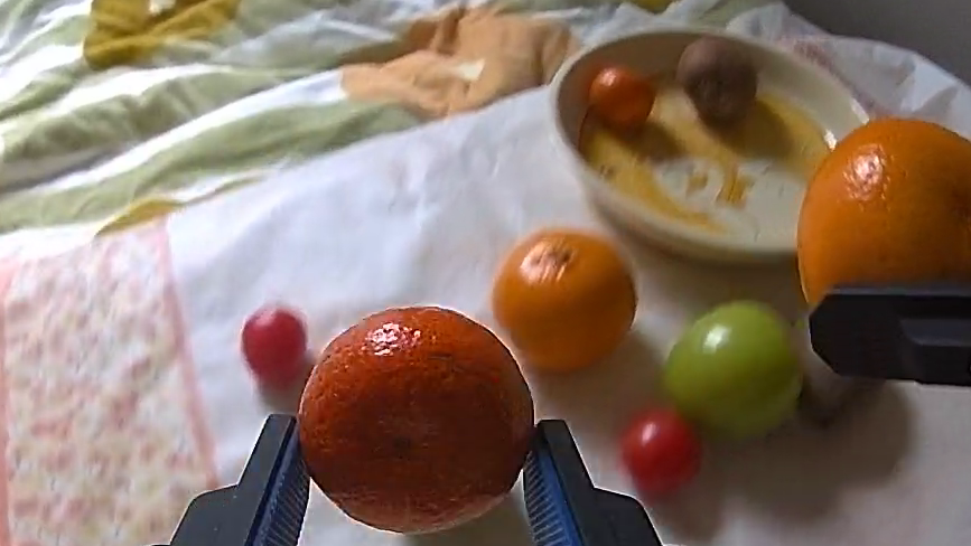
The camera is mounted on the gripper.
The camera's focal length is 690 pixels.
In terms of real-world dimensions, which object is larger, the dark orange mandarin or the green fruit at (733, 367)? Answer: green fruit
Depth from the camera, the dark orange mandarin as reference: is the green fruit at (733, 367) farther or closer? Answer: farther
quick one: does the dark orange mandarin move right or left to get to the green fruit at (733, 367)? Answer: right
